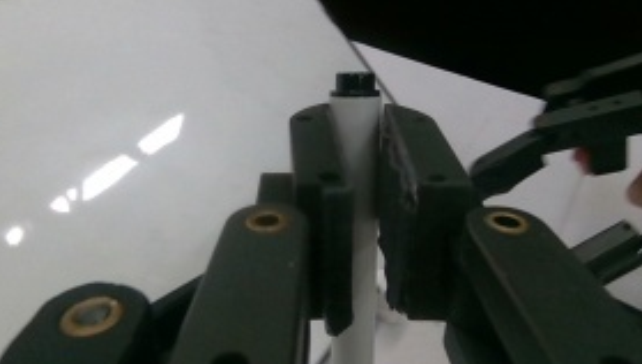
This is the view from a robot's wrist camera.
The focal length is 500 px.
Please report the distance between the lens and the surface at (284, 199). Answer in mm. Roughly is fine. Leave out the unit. 92
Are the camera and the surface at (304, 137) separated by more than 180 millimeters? no
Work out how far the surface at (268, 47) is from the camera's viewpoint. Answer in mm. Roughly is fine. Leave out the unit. 299
